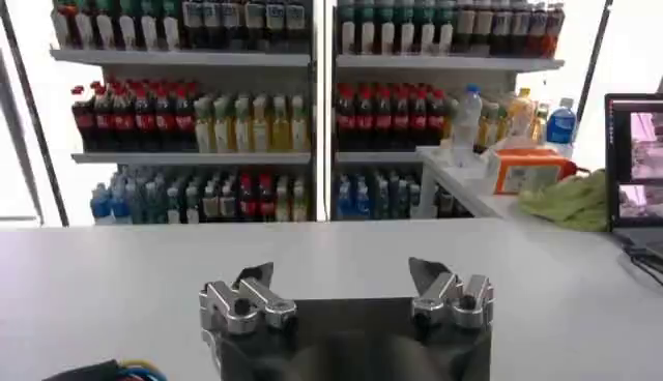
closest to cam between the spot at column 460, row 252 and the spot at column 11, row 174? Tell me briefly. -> Going with the spot at column 460, row 252.
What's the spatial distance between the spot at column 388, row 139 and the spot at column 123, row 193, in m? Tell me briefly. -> That's roughly 1.08 meters.
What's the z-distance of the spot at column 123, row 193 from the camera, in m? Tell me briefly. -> Roughly 1.35 meters.
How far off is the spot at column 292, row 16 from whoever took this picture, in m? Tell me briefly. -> Looks like 1.21 meters.
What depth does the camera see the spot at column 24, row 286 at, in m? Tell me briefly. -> Maybe 0.44 meters.
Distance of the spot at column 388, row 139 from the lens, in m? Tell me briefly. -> That's 1.36 meters.
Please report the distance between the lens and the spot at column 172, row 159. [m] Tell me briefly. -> Roughly 1.28 meters from the viewpoint.
